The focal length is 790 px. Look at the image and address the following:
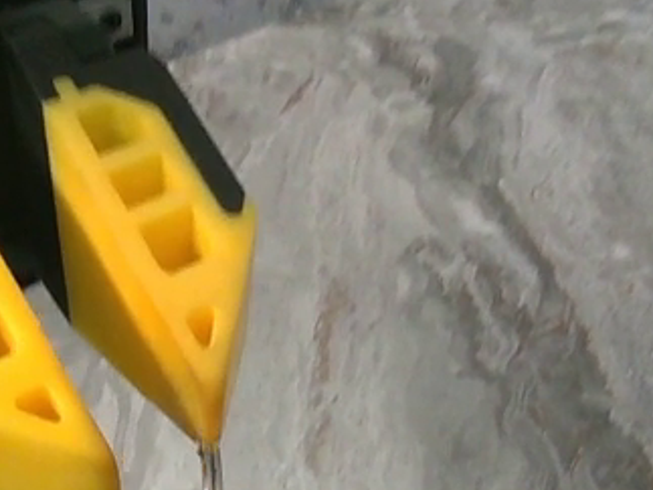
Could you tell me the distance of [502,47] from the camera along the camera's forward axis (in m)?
0.60

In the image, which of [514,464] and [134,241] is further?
[514,464]

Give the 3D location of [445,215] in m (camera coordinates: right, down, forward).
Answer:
(0.070, -0.018, 0.493)

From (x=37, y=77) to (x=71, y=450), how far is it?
0.07 metres

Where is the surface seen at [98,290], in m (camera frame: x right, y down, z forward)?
(-0.041, 0.008, 0.139)

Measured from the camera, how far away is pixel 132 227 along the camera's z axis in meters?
0.13

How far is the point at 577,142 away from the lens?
20.40 inches

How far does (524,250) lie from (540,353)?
7.1cm

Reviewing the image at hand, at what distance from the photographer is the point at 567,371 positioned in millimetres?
406

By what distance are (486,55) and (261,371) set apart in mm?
304

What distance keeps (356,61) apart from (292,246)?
19.7cm

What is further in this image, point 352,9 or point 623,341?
point 352,9

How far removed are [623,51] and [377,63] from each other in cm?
16.9

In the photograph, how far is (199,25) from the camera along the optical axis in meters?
0.72

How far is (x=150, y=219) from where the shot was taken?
128 mm

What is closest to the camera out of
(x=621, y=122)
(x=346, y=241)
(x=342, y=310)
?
(x=342, y=310)

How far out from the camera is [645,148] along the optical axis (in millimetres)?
505

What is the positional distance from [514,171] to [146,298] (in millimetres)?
417

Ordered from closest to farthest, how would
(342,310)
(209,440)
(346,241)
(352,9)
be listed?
(209,440)
(342,310)
(346,241)
(352,9)

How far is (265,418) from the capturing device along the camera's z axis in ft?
1.35

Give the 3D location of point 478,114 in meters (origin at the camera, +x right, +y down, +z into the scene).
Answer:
(0.100, -0.088, 0.554)

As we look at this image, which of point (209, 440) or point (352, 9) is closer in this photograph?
point (209, 440)

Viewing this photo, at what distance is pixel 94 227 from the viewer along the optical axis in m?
0.13
